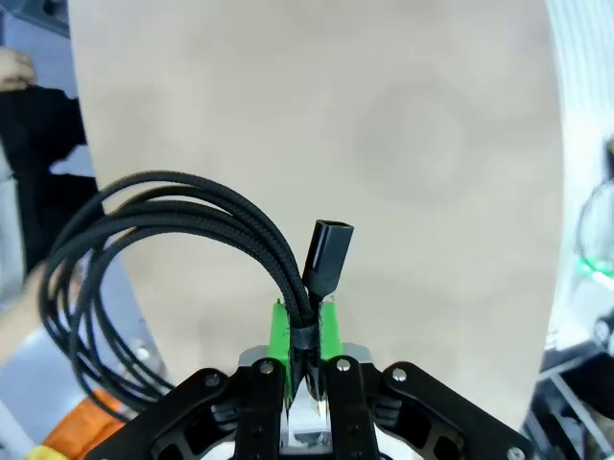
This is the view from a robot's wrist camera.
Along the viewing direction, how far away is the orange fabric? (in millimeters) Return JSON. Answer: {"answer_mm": 1103}
